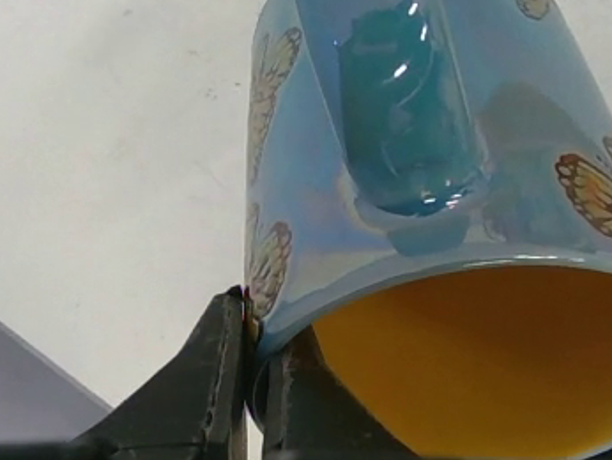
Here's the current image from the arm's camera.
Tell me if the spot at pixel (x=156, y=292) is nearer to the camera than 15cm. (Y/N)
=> N.
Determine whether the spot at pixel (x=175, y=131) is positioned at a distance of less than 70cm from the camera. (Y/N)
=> Y.
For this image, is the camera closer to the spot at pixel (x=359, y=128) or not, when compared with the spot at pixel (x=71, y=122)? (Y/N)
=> Y.
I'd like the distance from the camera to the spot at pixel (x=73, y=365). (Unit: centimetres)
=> 39.8cm or so.
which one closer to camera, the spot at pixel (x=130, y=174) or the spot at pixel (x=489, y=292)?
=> The nearer one is the spot at pixel (x=489, y=292).
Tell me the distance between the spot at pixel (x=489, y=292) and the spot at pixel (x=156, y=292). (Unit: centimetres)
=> Around 22.7cm, point to point.
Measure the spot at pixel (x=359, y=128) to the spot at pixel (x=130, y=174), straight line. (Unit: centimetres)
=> ~23.8cm
